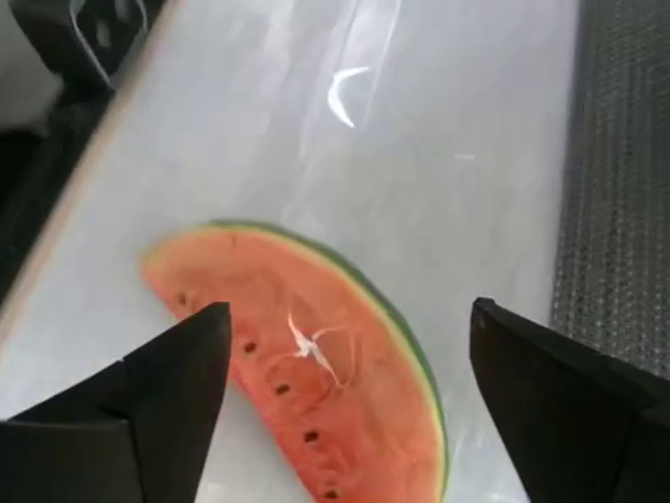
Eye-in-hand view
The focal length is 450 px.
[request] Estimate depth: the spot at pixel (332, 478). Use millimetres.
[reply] 159 mm
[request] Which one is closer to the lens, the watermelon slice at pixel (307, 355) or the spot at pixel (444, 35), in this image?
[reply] the watermelon slice at pixel (307, 355)
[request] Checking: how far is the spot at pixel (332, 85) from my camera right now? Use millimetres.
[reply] 233 mm
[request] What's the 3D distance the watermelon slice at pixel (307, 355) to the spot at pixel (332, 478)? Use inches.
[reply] 1.7 in
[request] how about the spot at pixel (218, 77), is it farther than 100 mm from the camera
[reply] yep
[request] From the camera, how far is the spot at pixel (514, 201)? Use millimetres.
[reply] 226 mm
